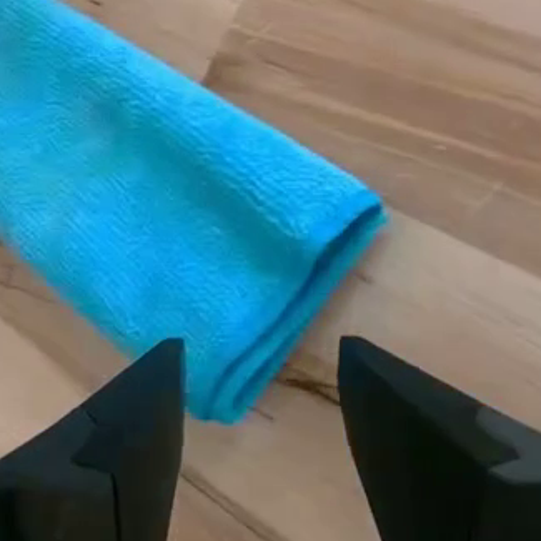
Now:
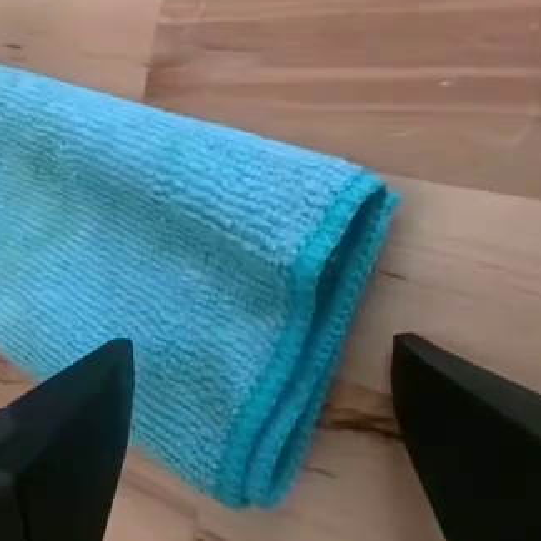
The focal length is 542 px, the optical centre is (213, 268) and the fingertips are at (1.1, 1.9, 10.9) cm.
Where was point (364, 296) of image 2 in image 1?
[338, 288]
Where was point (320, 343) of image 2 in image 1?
[300, 308]
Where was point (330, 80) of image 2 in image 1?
[356, 117]
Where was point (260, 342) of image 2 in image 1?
[256, 293]
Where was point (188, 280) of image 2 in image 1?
[210, 234]
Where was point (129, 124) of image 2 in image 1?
[196, 101]
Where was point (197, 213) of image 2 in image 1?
[236, 185]
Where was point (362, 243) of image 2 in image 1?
[351, 244]
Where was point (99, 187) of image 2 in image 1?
[154, 142]
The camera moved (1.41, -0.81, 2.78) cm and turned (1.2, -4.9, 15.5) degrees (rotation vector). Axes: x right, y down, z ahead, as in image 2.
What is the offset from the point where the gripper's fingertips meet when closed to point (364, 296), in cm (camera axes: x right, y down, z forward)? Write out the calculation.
In image 1: (338, 288)
Lens distortion: small
With the camera's turn undone = (338, 288) rotated by (-1.2, 4.9, -15.5) degrees = (390, 259)
Parallax in y = 259 - 296 = -37 px
Pixels from centre = 259 - 268 = -9 px
Depth = (focal length * move down - pixels from centre * move ahead) / parallax = (542 * (-0.81) - (-9) * 2.78) / (-37) = (-439.02 - (-25.02)) / (-37) = -414 / (-37) = 11.2 cm
Right of the camera = (x - centre x) * depth / focal length = (364 - 213) * 11.2 / 542 = 3.1 cm
Down from the camera = (y - centre y) * depth / focal length = (296 - 268) * 11.2 / 542 = 0.6 cm
Offset = (right, down, depth) - fingertips = (3.1, 0.6, 11.2) - (1.1, 1.9, 10.9) = (2.0, -1.3, 0.3) cm
Between the fingers? maybe
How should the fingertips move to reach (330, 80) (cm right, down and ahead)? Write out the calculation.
In image 1: (356, 117)
Lens distortion: small
With the camera's turn undone = (356, 117) rotated by (-1.2, 4.9, -15.5) degrees = (360, 86)
Parallax in x = 360 - 330 = 30 px
Pixels from centre = 360 - 213 = 147 px
Depth = (focal length * move right - pixels from centre * move ahead) / parallax = (542 * 1.41 - 147 * 2.78) / 30 = (764.22 - 408.66) / 30 = 355.56 / 30 = 11.9 cm
Right of the camera = (x - centre x) * depth / focal length = (330 - 213) * 11.9 / 542 = 2.6 cm
Down from the camera = (y - centre y) * depth / focal length = (80 - 268) * 11.9 / 542 = -4.1 cm
Offset = (right, down, depth) - fingertips = (2.6, -4.1, 11.9) - (1.1, 1.9, 10.9) = (1.5, -6.0, 1.0) cm
Between the fingers? no
